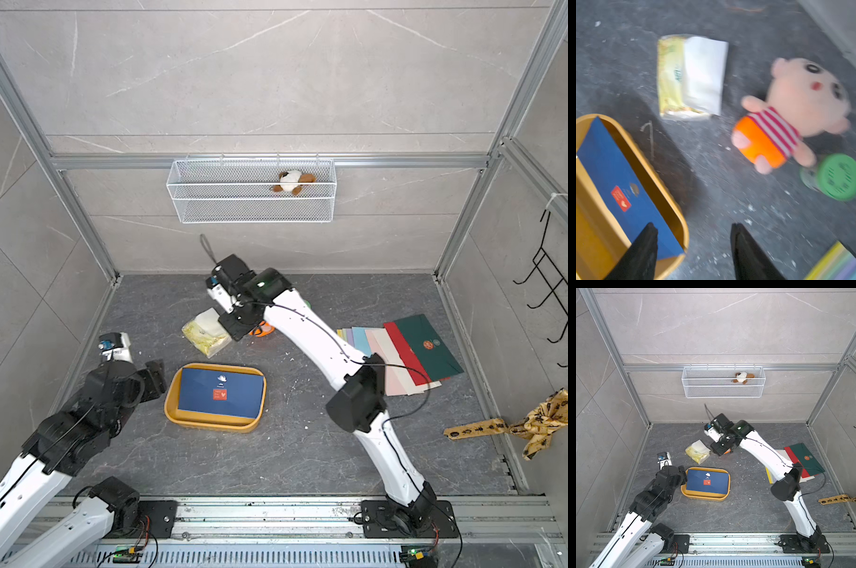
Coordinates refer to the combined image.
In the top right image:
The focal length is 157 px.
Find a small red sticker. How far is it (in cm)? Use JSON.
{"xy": [621, 199], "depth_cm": 25.0}
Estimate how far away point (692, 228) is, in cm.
29.1
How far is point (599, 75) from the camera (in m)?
0.296
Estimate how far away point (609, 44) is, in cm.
29.9
